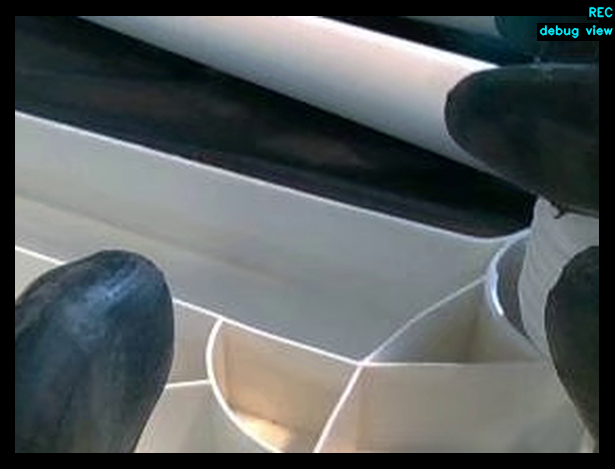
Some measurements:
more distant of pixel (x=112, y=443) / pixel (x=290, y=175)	Pixel (x=290, y=175)
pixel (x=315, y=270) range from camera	26.5 cm
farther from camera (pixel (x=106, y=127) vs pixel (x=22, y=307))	Pixel (x=106, y=127)
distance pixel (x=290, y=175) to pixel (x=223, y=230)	5.4 cm
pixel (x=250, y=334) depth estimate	21.2 cm
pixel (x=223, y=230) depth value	27.6 cm
